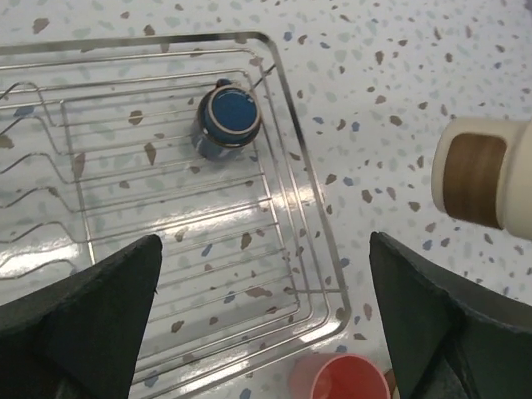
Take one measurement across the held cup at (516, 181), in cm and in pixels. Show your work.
Physical size ≈ 6.6 cm
Edges: (516, 121), (516, 236)
Size in pixels = 236 − 121 = 115 px
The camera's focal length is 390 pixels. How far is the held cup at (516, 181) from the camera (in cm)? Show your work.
Distance = focal length × physical size / size in pixels = 390 × 6.6 / 115 = 22.4 cm
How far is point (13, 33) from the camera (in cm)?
41.8
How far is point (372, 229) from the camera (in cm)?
51.7
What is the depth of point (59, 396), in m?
0.080
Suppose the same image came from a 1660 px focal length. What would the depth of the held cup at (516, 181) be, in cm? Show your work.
Distance = focal length × physical size / size in pixels = 1660 × 6.6 / 115 = 95.3 cm
